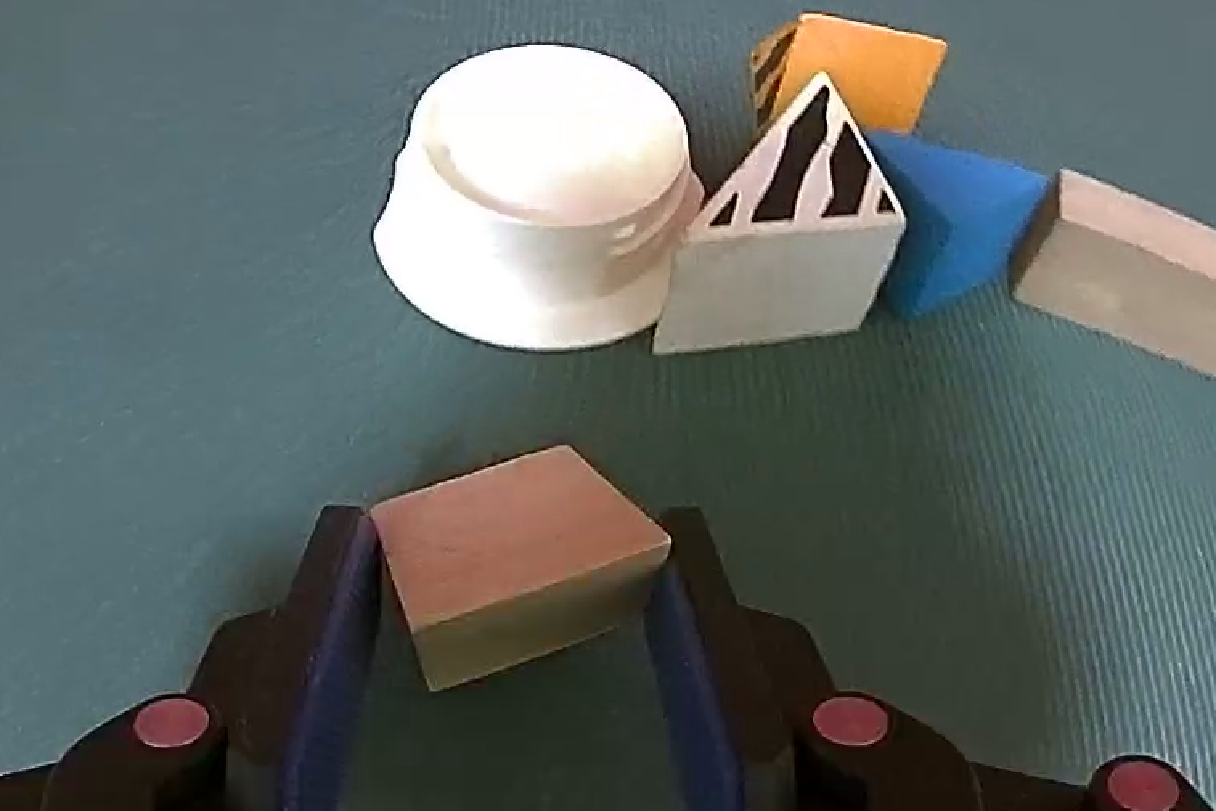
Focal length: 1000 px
From the camera, how far is the small brown wooden block at (527, 556)? [inches] No need to be exact. Answer in a sentence.

The estimated depth of the small brown wooden block at (527, 556) from the camera is 4 inches.

More than 0.59 inches wide: is that true of the small brown wooden block at (527, 556)?

yes

